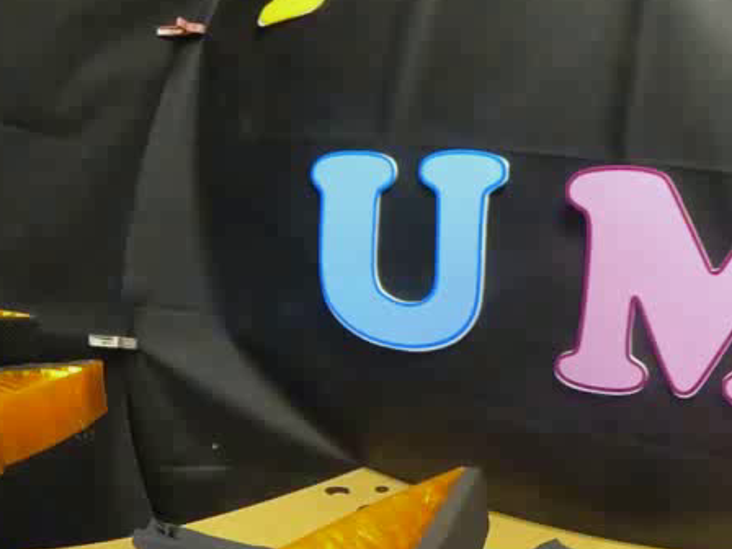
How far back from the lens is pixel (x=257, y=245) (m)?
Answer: 0.954
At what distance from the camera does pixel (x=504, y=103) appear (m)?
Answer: 0.632
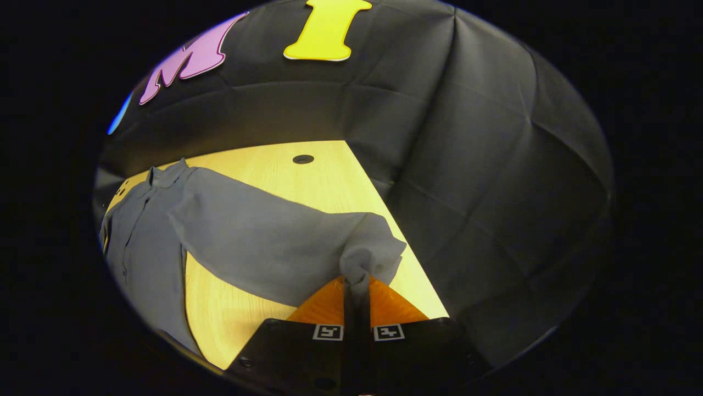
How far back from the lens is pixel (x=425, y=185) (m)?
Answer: 0.471
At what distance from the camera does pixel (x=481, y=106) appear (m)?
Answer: 0.275
